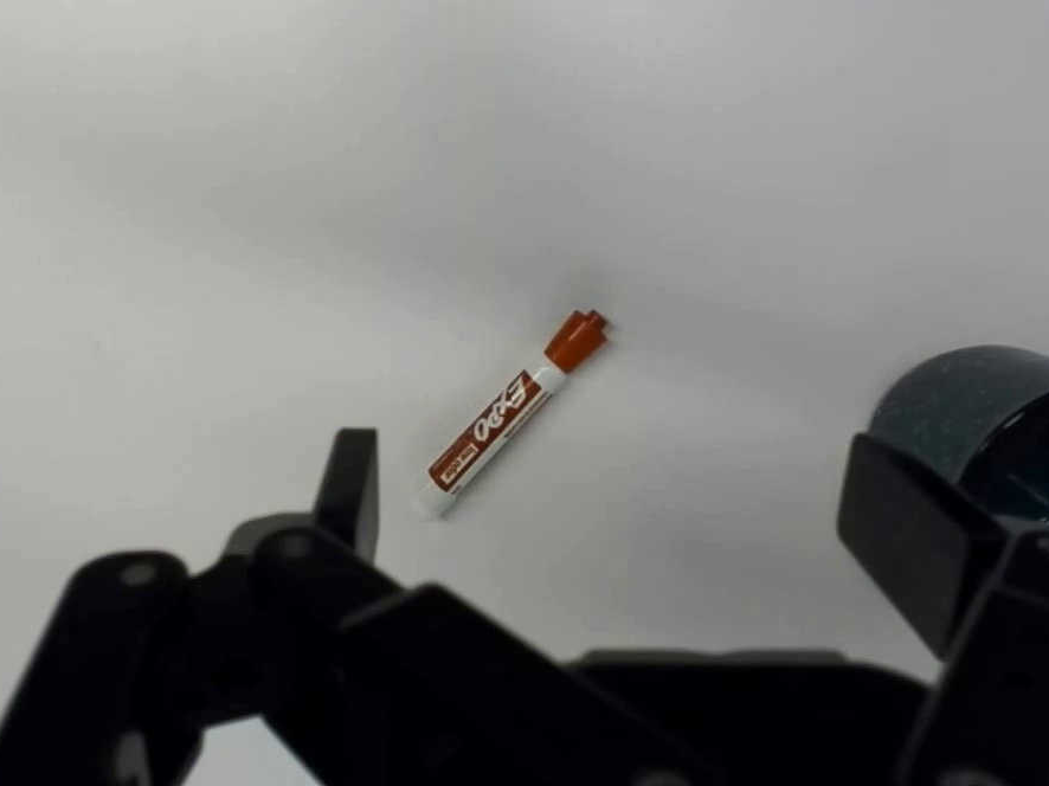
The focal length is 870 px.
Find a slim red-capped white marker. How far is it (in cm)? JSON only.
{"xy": [577, 340], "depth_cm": 37.7}
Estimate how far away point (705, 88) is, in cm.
36.5
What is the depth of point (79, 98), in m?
0.388
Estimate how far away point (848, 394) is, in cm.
38.3
